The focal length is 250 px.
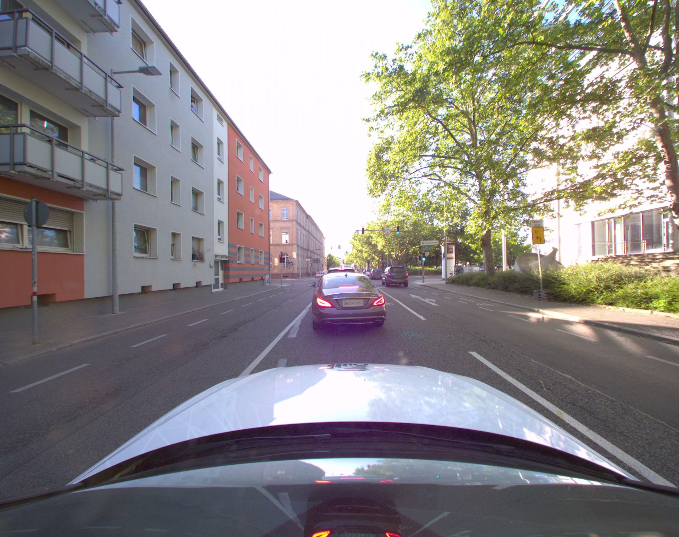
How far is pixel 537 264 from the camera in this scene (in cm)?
1339

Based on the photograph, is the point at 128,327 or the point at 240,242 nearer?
the point at 128,327

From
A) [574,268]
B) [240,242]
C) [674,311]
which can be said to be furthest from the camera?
[240,242]

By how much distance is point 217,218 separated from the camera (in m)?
16.9

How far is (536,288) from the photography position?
11.8 metres

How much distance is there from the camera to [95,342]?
599 cm

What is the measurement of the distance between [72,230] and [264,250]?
17.7 metres

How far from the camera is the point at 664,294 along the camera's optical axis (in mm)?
7073

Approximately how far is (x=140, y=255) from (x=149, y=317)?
3.76 meters

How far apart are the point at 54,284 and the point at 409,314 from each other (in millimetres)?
10685

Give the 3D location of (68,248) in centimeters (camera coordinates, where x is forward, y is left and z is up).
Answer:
(812, 880, 57)

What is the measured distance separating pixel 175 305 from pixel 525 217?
21.1 meters

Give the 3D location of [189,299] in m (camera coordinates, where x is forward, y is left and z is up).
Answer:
(13.53, 8.26, -1.69)

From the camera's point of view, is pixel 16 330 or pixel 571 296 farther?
pixel 571 296

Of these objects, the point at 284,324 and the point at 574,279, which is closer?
the point at 284,324

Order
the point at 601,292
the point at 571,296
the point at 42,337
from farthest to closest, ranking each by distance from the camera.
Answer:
1. the point at 571,296
2. the point at 601,292
3. the point at 42,337

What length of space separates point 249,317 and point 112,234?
5946mm

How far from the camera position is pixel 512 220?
63.0ft

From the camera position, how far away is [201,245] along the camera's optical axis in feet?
49.7

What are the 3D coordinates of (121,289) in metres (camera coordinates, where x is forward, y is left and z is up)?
(9.59, 8.42, -0.82)

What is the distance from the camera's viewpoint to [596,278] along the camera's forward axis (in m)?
9.29

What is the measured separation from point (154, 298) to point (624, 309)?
1766 centimetres

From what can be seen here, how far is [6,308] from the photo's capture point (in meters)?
6.48
